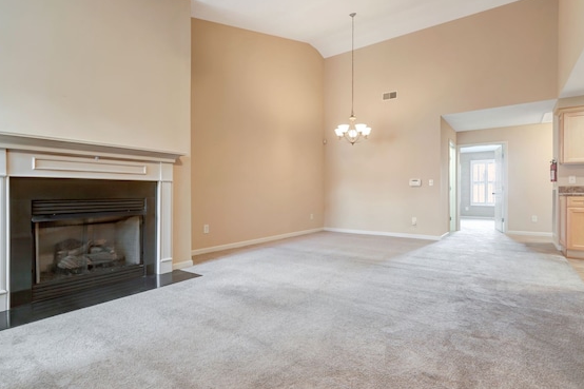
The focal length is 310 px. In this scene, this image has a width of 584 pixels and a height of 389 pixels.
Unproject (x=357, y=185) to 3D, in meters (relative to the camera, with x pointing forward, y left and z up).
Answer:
(7.15, -1.54, 0.22)

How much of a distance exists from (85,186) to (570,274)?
546 centimetres

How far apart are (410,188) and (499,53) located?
9.19 ft

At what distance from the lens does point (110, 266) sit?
139 inches

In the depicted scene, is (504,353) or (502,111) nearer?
(504,353)

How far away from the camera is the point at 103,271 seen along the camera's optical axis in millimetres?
3422

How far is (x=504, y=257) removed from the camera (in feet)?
14.6

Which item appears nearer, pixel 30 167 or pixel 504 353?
pixel 504 353

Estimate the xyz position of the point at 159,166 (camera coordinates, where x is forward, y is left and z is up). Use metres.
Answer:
(3.82, 1.57, 0.34)

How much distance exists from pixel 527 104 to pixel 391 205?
2.95 m

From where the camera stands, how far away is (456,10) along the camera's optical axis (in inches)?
219

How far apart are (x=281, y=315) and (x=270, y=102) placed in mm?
4702

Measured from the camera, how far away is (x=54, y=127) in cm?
312

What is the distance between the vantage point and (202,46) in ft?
16.5

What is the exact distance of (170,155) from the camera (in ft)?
12.6

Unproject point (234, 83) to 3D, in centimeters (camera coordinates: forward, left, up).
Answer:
(555, 99, 193)

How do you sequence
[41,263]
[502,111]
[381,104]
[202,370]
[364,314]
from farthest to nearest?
[381,104] > [502,111] > [41,263] > [364,314] > [202,370]

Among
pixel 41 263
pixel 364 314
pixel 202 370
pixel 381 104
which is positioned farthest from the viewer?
pixel 381 104

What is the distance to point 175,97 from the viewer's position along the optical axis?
160 inches

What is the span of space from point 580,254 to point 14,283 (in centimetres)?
679

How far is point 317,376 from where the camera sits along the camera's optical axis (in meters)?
1.65

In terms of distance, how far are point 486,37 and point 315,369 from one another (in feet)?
20.5

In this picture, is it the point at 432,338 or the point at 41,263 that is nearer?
the point at 432,338
